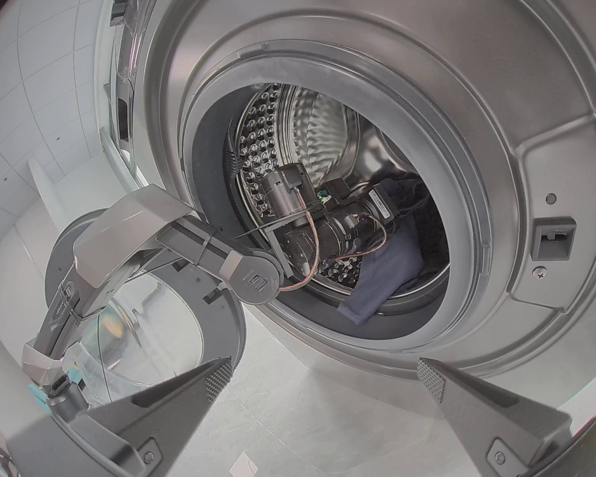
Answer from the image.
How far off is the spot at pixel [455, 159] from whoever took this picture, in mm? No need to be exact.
Around 66 millimeters
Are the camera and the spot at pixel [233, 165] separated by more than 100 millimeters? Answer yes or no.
Yes
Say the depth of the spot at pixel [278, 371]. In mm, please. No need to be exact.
Around 625 millimeters
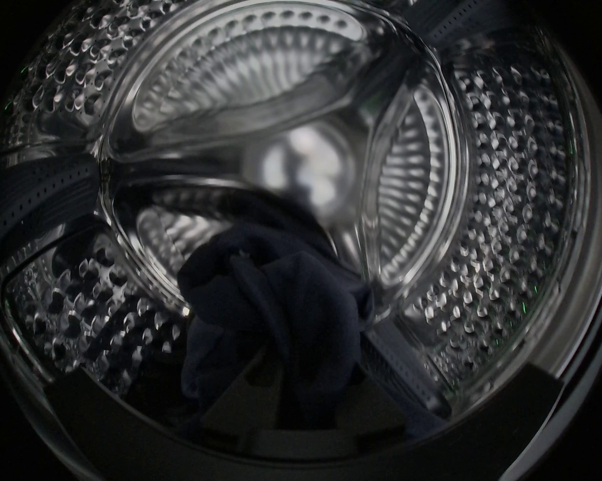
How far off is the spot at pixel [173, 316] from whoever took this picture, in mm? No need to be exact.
Around 181 millimeters
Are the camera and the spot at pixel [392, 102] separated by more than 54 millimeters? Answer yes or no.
Yes
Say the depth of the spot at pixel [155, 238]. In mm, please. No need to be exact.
Around 165 millimeters
